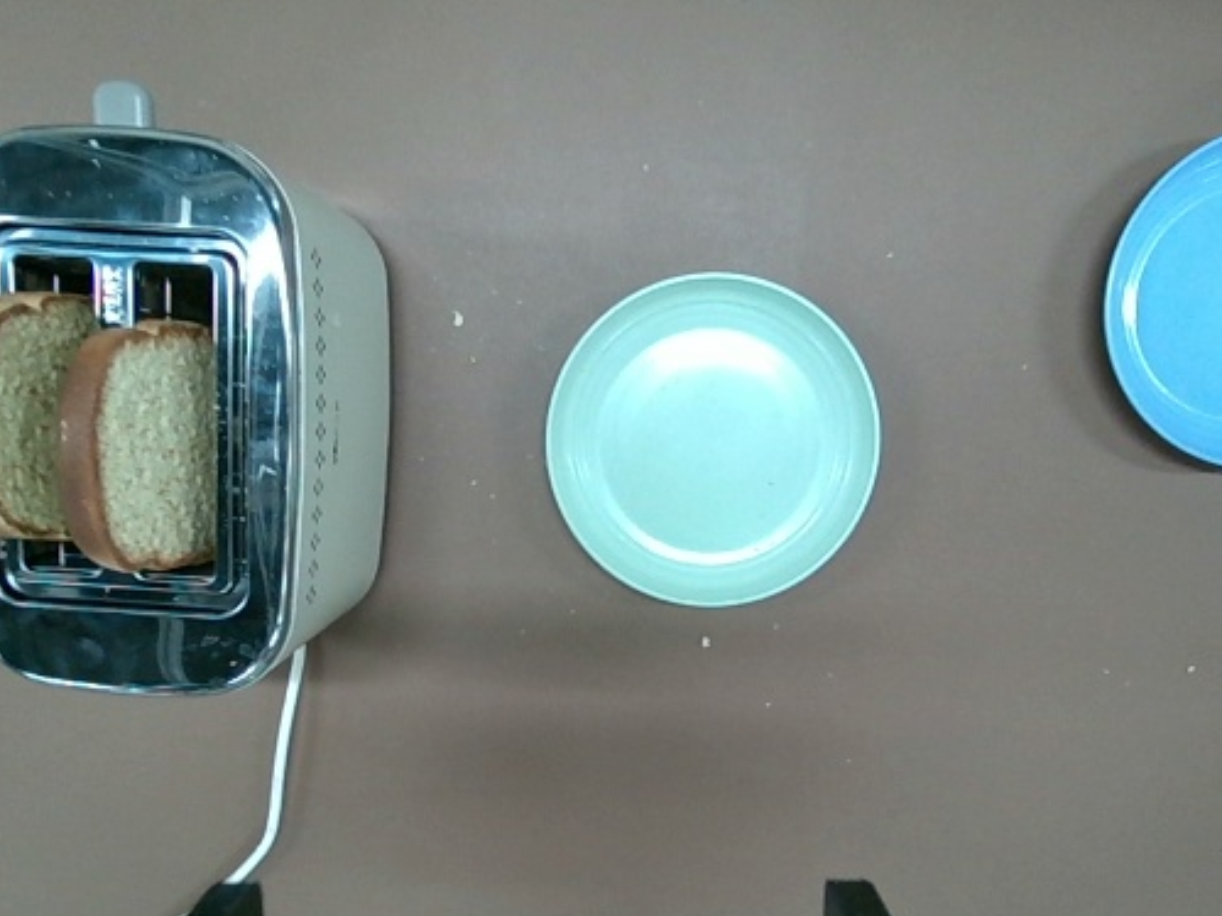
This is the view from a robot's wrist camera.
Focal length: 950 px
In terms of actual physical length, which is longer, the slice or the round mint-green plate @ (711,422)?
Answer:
The round mint-green plate
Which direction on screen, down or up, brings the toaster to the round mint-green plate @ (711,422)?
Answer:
Down
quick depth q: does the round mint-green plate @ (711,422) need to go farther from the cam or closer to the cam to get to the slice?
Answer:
Closer
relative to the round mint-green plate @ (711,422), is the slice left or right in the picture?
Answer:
Left
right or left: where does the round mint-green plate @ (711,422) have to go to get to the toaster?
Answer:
Left
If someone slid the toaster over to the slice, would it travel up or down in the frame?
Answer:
Down
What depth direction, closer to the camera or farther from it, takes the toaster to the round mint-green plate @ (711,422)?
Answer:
Farther
